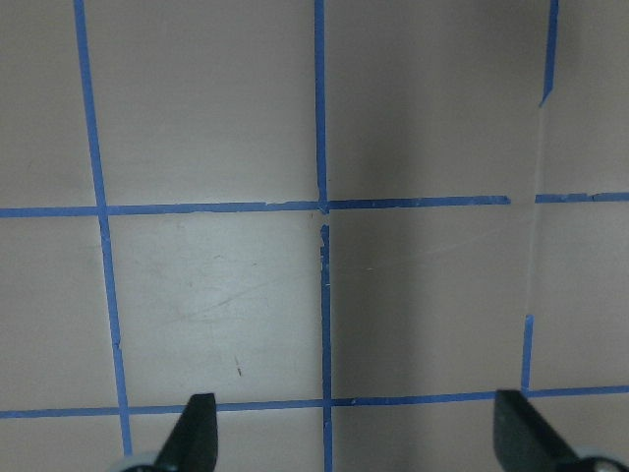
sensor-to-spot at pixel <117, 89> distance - 470 mm
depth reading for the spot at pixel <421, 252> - 516 mm
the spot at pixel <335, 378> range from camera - 543 mm
